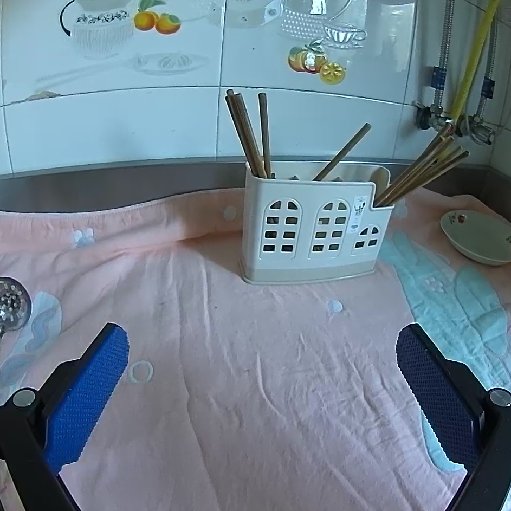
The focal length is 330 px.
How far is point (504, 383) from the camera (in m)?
0.281
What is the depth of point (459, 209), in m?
0.607
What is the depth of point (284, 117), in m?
0.492
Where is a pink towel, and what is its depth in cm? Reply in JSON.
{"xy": [278, 413], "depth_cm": 26.2}
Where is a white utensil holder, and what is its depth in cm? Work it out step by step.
Position in the image: (305, 230)
Endpoints: (316, 280), (318, 161)
Span in pixels = sqrt((318 - 316)^2 + (280 - 161)^2) = 119 px
True span: about 15.4 cm
Depth = focal length * true span / span in pixels = 330 * 15.4 / 119 = 42.7 cm
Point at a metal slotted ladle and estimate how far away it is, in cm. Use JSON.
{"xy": [4, 298], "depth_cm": 29.2}
